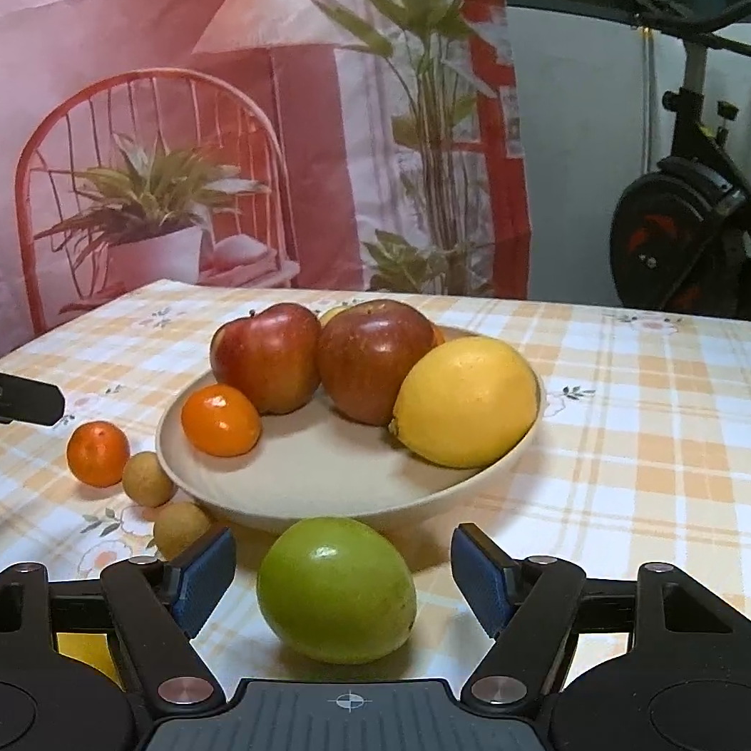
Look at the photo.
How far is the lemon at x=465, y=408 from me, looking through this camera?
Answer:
Close to 211 millimetres.
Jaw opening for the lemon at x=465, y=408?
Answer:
The lemon at x=465, y=408: about 62 millimetres.
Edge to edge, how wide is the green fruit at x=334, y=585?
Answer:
Best guess: 41 millimetres.
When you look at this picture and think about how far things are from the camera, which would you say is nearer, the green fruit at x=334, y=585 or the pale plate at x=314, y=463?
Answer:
The green fruit is nearer.
